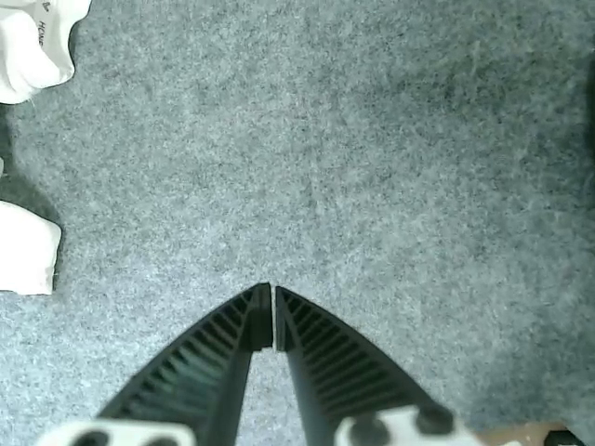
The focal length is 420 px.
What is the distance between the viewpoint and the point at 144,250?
266 mm

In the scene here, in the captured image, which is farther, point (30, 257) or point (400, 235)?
point (30, 257)

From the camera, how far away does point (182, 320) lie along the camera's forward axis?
26.9cm

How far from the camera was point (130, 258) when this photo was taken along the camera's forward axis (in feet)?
0.880

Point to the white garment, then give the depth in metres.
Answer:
[24,67], 0.236 metres

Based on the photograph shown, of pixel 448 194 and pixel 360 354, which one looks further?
pixel 448 194

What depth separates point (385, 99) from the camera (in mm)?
227

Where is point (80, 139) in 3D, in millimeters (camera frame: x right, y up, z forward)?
(-133, 52, 261)

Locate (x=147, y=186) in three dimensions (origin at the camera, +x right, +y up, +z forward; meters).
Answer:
(-0.091, 0.023, 0.258)

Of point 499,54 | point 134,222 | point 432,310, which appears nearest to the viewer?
point 499,54

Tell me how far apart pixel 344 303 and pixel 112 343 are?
15.8 cm

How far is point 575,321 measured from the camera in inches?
8.97

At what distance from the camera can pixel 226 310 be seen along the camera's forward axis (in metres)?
0.118

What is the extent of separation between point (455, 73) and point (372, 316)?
0.140m

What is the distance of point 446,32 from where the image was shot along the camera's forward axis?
8.52 inches

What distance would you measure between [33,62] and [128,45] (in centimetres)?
5.3

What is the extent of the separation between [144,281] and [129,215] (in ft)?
0.141

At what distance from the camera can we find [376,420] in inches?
2.93
